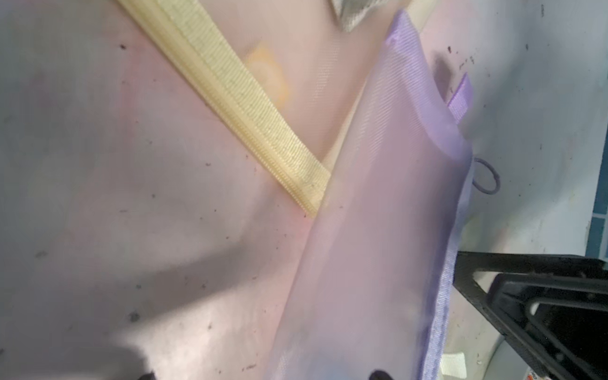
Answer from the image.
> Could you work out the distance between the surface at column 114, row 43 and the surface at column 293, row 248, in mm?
Best guess: 88 mm.
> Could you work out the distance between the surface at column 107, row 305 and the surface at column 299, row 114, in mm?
Best guess: 86 mm.
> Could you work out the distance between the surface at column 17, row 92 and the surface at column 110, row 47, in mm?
Best guess: 23 mm.
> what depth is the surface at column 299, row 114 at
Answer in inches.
Its depth is about 4.7 in.
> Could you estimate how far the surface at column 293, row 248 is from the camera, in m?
0.127 m.
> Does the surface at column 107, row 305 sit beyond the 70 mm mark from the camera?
yes
